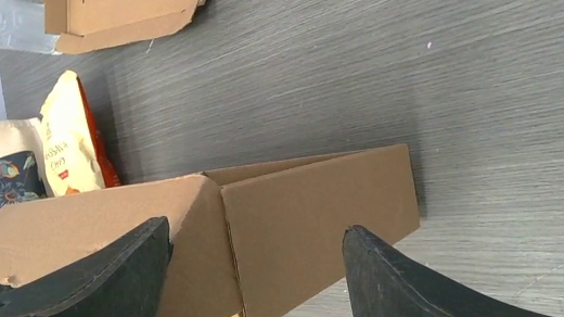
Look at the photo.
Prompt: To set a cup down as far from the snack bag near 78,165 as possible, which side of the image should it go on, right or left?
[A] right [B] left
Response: [A]

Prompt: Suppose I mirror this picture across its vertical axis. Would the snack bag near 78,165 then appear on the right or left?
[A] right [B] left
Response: [A]

